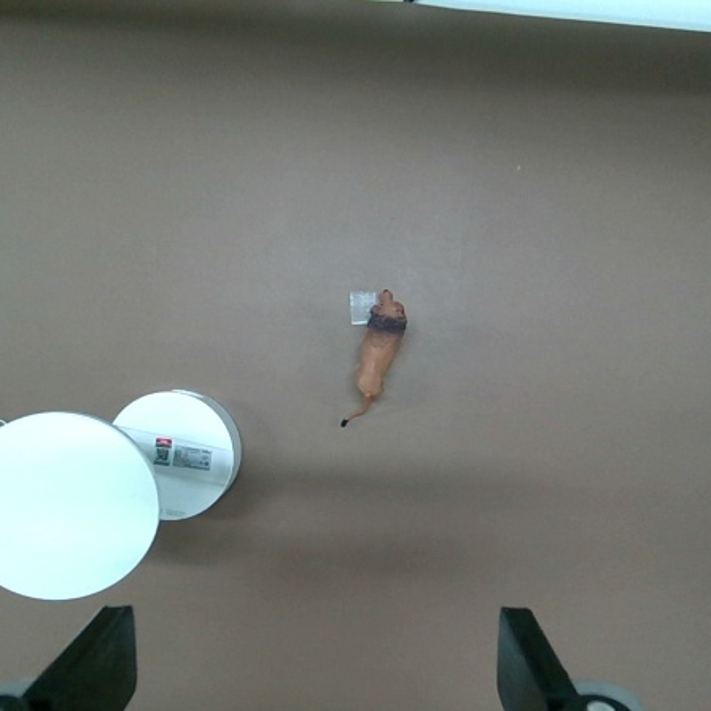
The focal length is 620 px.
- Sideways distance, fingertips to the tiny orange-brown lion statue seen at [387, 325], in meters? Tell me briefly.
- Maybe 0.034 metres to the right.
- What distance along the pointing axis separates the jaws from the tiny orange-brown lion statue seen at [387, 325], in meters? Tell me briefly.
- 0.359 metres forward.
